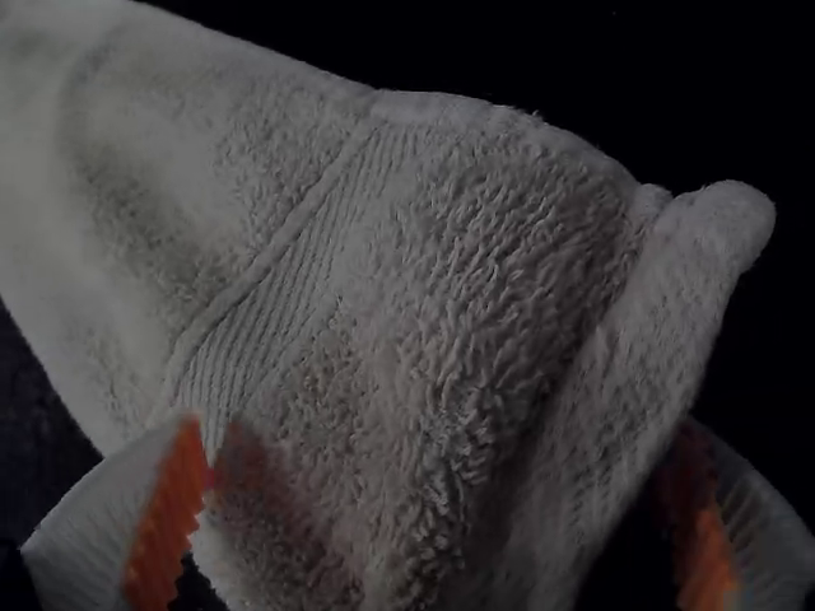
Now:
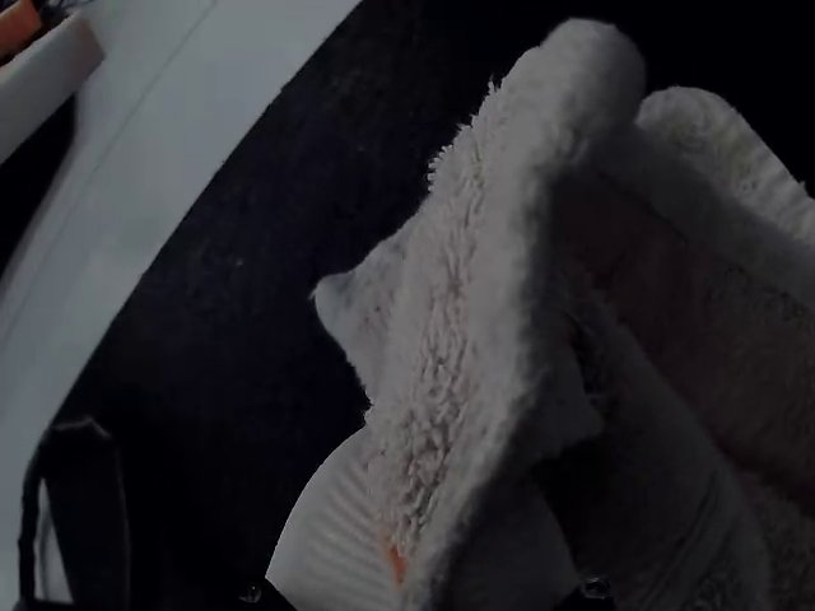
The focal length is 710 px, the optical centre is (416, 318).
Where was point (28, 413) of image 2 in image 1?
out of view
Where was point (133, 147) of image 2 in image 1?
out of view
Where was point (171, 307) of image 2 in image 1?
out of view
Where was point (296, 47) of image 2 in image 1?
out of view
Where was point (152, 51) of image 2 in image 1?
out of view
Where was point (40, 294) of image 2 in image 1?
out of view
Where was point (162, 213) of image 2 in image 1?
out of view
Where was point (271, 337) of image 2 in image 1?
out of view
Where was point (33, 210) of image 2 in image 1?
out of view
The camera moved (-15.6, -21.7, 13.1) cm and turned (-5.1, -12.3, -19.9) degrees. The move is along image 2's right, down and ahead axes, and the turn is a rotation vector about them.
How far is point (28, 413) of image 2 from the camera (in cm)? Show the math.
Same point in image 1: out of view, so can't triangulate
Depth by eye ≈ 46.5 cm
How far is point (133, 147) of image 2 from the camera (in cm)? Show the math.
Same point in image 1: out of view, so can't triangulate
Depth by eye ≈ 44.7 cm
